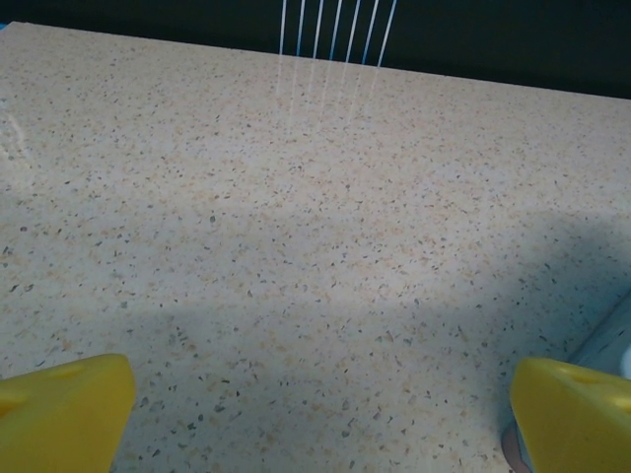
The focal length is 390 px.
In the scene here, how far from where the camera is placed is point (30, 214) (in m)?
0.213

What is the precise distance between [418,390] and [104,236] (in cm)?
18.2

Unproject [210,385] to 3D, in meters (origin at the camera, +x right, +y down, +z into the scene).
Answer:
(-0.045, 0.064, 0.164)

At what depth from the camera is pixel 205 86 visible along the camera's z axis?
1.102 feet

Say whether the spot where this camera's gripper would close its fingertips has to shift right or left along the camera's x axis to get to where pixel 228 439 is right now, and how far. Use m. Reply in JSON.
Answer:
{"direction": "left", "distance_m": 0.036}

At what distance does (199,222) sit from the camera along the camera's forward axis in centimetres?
22.7

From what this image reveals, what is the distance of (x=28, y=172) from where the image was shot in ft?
0.772

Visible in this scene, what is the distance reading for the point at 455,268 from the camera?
9.06 inches

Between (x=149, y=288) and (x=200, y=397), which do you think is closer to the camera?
(x=200, y=397)

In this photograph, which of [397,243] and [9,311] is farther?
[397,243]

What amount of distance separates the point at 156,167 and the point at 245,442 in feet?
0.597

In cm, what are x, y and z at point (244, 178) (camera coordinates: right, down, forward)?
(-4.8, -3.9, 25.9)

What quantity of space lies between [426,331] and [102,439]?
0.155 meters

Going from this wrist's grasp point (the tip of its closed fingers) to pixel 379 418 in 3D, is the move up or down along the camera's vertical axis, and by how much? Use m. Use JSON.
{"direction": "down", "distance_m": 0.045}

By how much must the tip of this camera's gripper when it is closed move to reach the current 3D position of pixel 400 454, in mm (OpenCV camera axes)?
(34, 56, 63)

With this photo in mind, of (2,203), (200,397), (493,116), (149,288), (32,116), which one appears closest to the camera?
(200,397)

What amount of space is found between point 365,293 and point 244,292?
0.212 feet

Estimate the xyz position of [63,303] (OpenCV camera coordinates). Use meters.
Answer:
(-0.120, 0.032, 0.180)

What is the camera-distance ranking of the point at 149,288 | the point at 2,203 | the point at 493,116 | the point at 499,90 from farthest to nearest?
the point at 499,90 → the point at 493,116 → the point at 2,203 → the point at 149,288

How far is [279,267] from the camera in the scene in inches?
8.37

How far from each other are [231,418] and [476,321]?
5.29 inches

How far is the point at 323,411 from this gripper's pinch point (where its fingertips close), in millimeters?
82

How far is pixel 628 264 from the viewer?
25.4 centimetres

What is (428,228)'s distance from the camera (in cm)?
25.1

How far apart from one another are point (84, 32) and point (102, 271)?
0.309 m

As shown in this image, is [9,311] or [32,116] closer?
[9,311]

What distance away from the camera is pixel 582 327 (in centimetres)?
21.3
